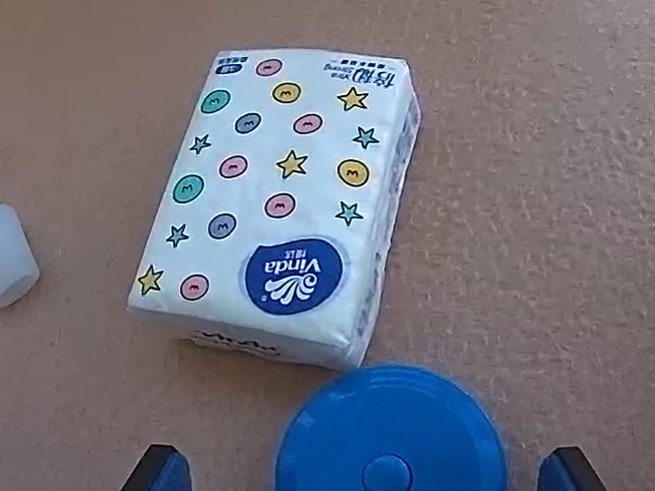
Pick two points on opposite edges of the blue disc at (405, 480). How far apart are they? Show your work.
Real size: about 4.9 cm
Edge pixels: (274, 480), (505, 480)
Apparent size = 505 - 274 = 231 px
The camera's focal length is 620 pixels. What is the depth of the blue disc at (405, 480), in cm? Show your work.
Depth = focal length * real size / apparent size = 620 * 4.9 / 231 = 13.2 cm
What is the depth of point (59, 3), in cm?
22.3
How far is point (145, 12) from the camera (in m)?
0.207
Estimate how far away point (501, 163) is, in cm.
15.9
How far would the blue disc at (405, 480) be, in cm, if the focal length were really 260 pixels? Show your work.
Depth = focal length * real size / apparent size = 260 * 4.9 / 231 = 5.5 cm
